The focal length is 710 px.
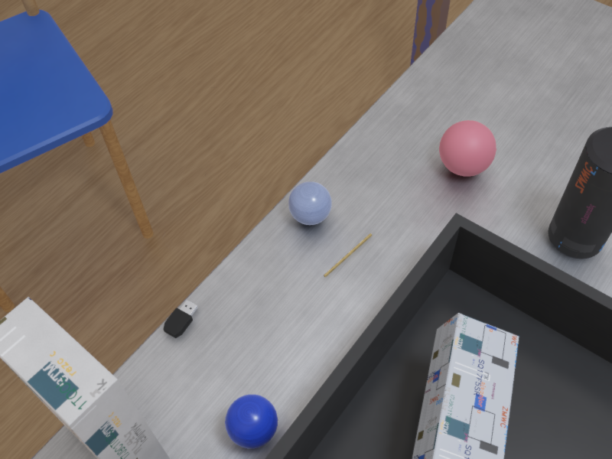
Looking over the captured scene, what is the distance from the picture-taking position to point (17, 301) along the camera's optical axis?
173.8cm

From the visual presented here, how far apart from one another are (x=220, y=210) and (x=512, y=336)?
140.2 centimetres

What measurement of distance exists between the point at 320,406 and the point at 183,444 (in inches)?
5.41

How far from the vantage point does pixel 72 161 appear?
6.523ft

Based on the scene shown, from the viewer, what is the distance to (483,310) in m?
0.643

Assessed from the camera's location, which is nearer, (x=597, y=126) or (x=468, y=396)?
(x=468, y=396)

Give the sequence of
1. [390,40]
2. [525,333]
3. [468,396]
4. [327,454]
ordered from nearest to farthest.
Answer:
[468,396] < [327,454] < [525,333] < [390,40]

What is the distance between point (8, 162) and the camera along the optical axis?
139.6 cm

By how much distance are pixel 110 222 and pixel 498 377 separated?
1509 millimetres

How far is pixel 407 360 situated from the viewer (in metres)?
0.618

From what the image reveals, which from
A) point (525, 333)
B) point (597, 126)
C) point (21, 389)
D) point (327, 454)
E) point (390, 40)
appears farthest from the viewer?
point (390, 40)

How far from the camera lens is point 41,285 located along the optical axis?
1.762 m

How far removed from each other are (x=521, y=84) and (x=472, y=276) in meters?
0.275

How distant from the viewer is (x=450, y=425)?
1.590 feet

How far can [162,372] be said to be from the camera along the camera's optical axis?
62.3 cm

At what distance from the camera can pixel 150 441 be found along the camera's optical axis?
521mm

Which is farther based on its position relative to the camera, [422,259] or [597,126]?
[597,126]

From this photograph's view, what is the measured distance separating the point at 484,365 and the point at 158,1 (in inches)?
84.27

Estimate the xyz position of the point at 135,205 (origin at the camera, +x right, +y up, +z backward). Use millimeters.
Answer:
(-413, 58, -1711)

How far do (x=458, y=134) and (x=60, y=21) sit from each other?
198.9 centimetres

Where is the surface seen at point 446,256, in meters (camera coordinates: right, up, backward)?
(0.125, -0.024, -0.626)

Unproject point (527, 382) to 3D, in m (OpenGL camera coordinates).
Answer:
(0.189, -0.131, -0.603)

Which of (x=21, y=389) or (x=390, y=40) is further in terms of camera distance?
(x=390, y=40)
